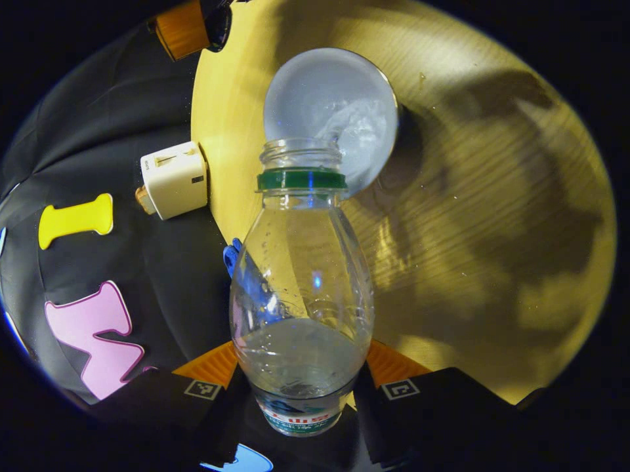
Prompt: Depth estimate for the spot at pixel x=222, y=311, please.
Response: Approximately 400 mm

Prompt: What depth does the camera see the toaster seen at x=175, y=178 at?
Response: Approximately 366 mm

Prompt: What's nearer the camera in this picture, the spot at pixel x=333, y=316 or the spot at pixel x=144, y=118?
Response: The spot at pixel x=333, y=316

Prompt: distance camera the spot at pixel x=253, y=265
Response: Approximately 74 mm

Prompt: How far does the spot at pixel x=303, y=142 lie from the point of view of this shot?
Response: Approximately 75 mm

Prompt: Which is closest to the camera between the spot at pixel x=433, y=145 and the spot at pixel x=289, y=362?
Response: The spot at pixel x=289, y=362

